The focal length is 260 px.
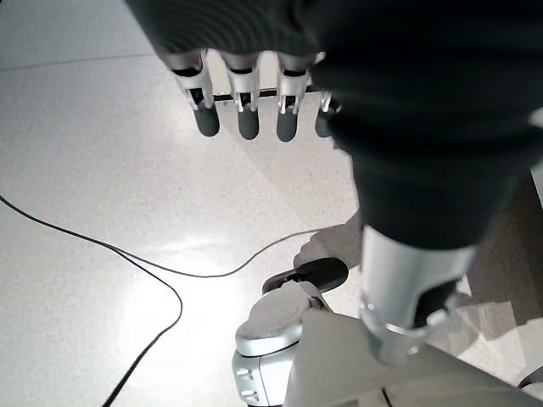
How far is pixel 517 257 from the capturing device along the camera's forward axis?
0.599 m

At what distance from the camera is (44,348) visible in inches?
24.66

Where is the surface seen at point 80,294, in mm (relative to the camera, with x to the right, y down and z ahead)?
(-457, 173, 640)

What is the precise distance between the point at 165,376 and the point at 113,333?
170mm

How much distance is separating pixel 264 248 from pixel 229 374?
28.5 cm

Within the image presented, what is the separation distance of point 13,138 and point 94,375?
67.8 cm

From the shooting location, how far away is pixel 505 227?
0.610m

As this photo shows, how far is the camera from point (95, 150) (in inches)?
28.07

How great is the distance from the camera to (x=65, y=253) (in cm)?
66.0

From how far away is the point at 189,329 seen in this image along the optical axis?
1.969ft

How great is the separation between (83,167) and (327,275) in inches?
27.22

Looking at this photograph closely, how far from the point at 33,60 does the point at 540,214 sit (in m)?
1.408

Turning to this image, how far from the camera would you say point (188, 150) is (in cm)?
70.0

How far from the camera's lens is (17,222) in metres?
0.684

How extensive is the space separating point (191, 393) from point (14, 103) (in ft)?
3.055

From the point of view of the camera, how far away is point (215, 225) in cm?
65.8

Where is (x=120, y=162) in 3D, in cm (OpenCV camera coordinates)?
(-39.5, -16.4, 70.2)

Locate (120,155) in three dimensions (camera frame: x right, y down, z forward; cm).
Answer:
(-39.7, -18.3, 70.6)
